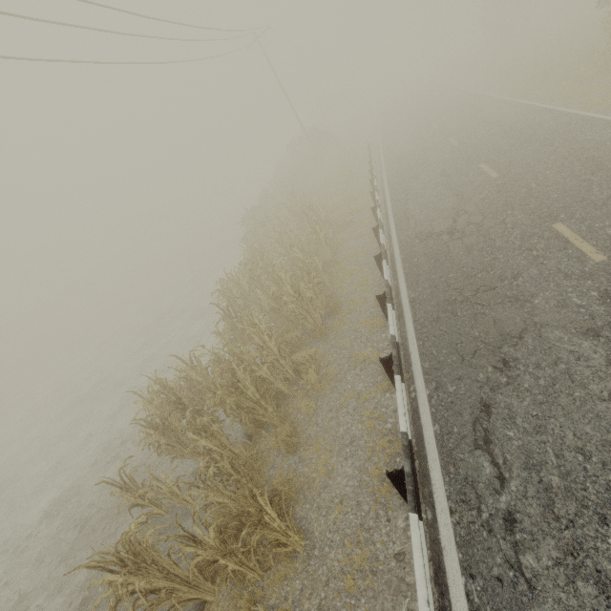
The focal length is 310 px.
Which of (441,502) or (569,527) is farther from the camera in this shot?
(441,502)

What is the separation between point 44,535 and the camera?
8.43 metres

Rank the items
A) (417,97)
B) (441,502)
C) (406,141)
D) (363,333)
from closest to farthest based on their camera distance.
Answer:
(441,502) < (363,333) < (406,141) < (417,97)

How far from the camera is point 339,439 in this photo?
19.1ft

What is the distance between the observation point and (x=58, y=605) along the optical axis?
6.42 metres

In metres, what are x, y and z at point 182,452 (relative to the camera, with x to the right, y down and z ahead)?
(-2.86, 3.44, 7.12)

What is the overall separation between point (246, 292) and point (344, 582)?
9686mm

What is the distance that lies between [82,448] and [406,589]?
39.6 ft

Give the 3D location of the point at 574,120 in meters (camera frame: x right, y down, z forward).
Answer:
(9.58, -6.59, 10.89)

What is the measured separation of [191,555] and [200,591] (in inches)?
46.4

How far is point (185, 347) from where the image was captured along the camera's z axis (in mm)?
13594

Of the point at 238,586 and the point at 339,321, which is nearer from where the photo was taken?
the point at 238,586

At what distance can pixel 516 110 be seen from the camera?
48.4ft

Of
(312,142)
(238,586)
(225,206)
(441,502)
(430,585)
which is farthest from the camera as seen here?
(225,206)

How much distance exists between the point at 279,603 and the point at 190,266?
84.2 feet

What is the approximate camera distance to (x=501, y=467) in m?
4.05

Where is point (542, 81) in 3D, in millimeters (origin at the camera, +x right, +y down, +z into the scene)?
(13117, -12378, 16891)

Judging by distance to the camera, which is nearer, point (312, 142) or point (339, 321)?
point (339, 321)

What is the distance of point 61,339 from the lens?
105ft

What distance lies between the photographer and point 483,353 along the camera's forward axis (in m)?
5.47

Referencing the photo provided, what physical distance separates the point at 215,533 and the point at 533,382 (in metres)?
5.21
